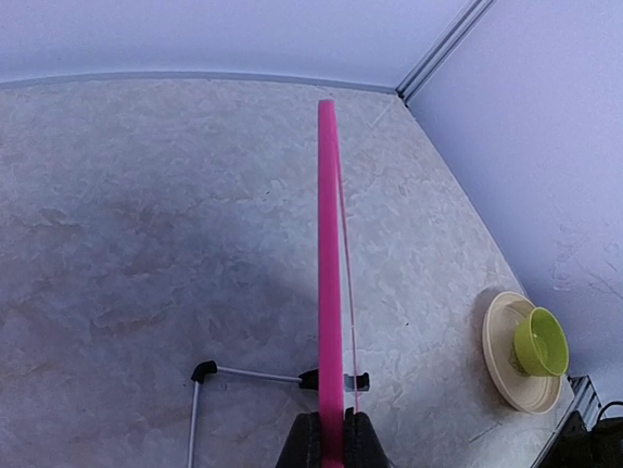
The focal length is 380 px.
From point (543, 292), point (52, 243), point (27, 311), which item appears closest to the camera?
point (27, 311)

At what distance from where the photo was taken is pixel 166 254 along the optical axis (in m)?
0.35

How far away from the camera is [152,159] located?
15.80 inches

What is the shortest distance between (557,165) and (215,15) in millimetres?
629

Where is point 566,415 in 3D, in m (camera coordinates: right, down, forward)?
(0.435, 0.312, 0.505)

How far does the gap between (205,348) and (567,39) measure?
2.450ft

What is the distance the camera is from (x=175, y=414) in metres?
0.28

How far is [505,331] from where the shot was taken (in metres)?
0.52

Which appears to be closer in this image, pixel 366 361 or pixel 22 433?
pixel 22 433

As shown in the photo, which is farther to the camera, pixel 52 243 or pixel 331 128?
pixel 52 243

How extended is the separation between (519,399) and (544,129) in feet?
1.57

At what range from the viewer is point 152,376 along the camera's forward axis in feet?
0.95

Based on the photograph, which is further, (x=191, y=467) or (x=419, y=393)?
(x=419, y=393)

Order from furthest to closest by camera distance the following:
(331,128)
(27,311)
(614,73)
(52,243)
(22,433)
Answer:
1. (614,73)
2. (52,243)
3. (27,311)
4. (22,433)
5. (331,128)

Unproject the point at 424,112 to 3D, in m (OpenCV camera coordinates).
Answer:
(0.255, -0.276, 0.815)

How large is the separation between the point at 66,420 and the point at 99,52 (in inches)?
17.46

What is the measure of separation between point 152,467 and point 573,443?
0.57m

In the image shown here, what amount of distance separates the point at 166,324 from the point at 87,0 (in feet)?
1.28

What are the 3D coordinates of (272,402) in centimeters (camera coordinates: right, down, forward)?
(-3.6, 15.3, 32.6)

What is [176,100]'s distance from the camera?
0.47 meters

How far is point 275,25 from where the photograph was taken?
1.739ft

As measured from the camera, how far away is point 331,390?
91 millimetres

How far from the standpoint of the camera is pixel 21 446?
0.20 metres
